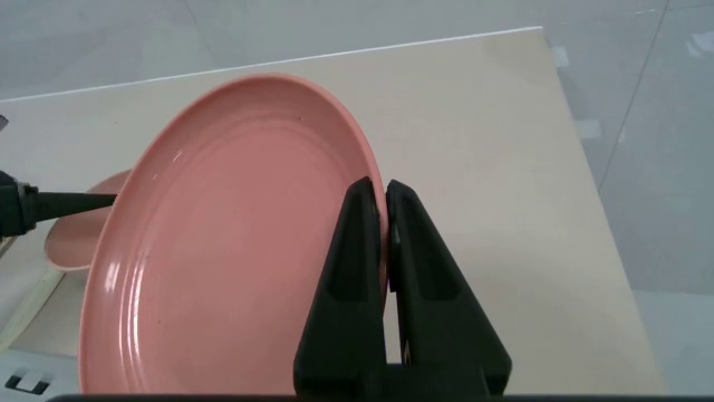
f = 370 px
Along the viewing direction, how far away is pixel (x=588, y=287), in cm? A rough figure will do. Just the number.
28
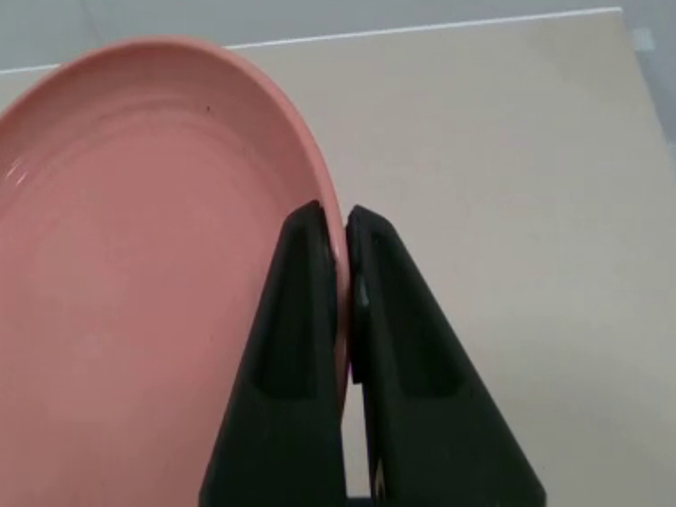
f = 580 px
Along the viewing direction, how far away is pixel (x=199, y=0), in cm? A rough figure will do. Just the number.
69
